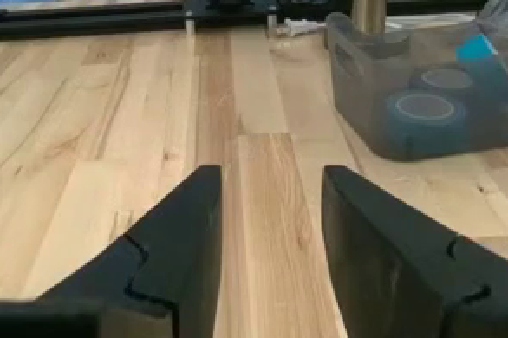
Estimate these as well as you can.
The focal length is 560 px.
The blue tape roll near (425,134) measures 2.5 inches across.
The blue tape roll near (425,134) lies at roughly 16.4 inches from the camera.
